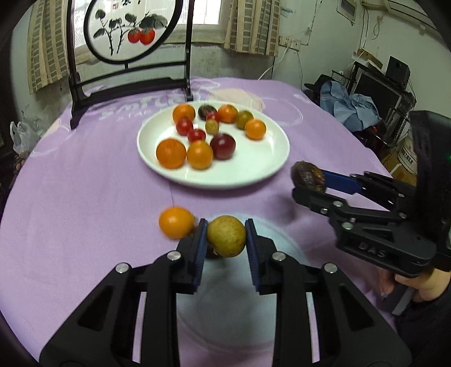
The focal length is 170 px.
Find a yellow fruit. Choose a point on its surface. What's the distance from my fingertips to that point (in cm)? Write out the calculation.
Where the fingertips would meet: at (225, 224), depth ~ 13.1 cm
Yellow fruit: at (226, 238), depth ~ 10.4 cm
Forward = object depth - fingertip depth = 10.4 - 13.1 = -2.7 cm
Right of the fingertips ~ 0.1 cm
Down from the fingertips ~ 0.2 cm
Straight-line distance = sqrt(forward**2 + right**2 + down**2) = sqrt((-2.7)**2 + 0.1**2 + 0.2**2) = 2.7 cm
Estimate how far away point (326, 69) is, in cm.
104.2
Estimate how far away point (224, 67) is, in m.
0.948
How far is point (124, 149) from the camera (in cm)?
26.2
